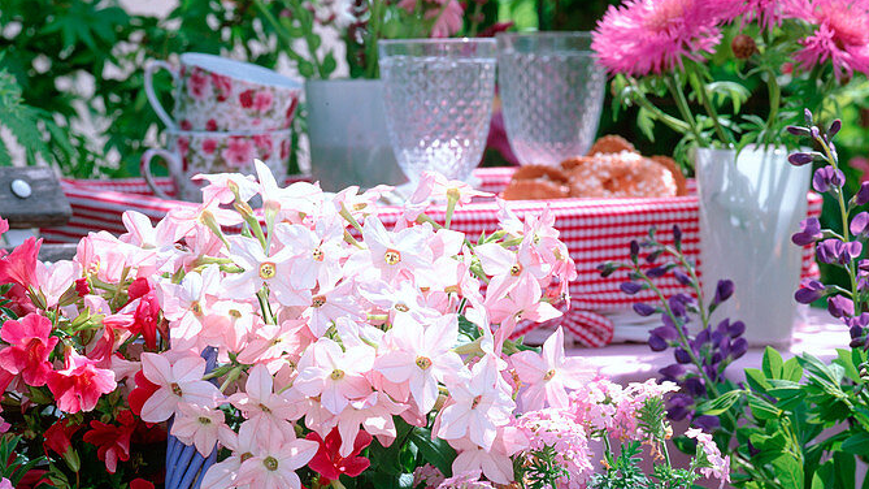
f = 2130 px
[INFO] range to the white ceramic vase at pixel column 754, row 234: 1.77m.
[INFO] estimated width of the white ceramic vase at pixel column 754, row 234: 0.08m.
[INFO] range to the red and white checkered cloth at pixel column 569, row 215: 1.80m.
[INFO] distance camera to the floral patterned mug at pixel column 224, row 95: 1.86m.
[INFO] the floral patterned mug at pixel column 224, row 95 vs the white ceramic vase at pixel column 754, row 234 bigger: The white ceramic vase.
